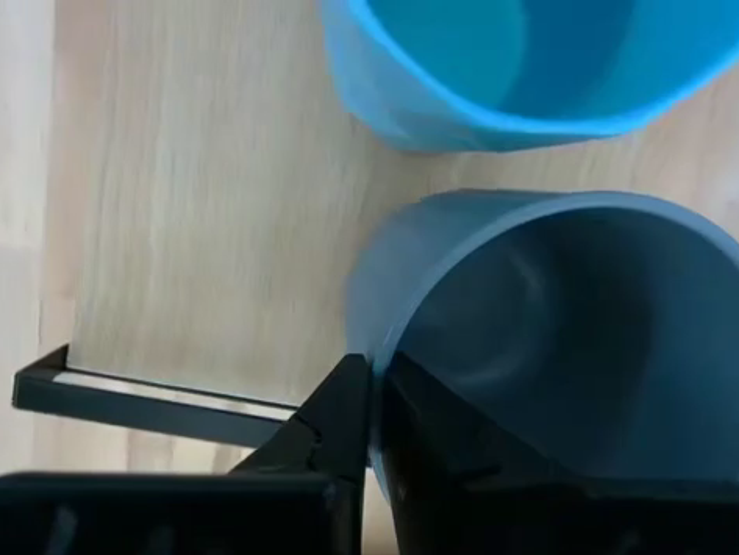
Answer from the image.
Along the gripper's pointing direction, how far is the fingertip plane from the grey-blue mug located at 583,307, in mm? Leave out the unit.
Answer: 48
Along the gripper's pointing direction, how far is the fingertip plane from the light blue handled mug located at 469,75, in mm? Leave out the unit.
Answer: 93
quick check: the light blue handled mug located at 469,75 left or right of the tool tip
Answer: right
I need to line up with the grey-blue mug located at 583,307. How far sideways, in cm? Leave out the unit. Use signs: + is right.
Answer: 6.9
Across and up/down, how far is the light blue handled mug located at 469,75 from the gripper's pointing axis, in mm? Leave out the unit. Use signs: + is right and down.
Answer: 39, -65
